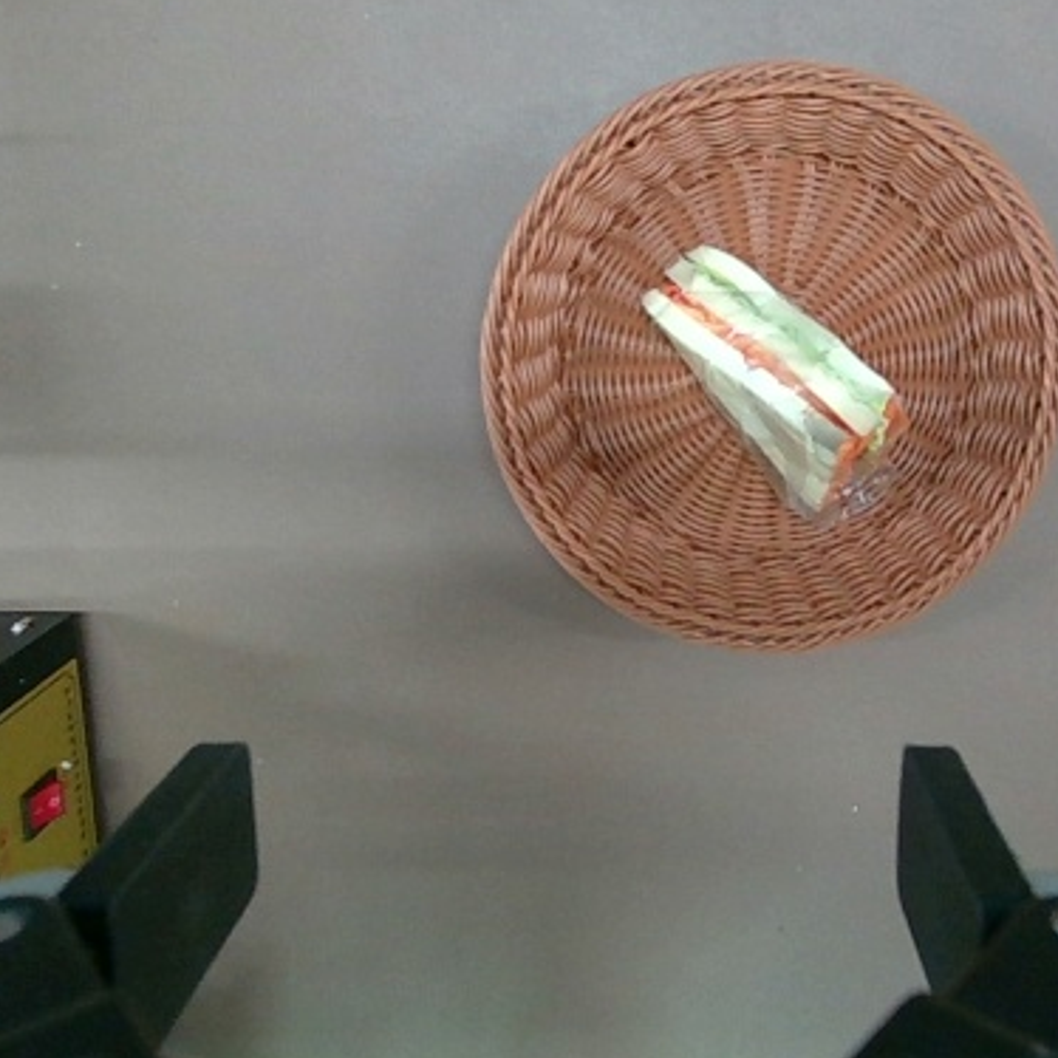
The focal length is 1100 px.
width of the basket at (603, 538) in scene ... 12 in
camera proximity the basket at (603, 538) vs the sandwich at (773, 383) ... The sandwich
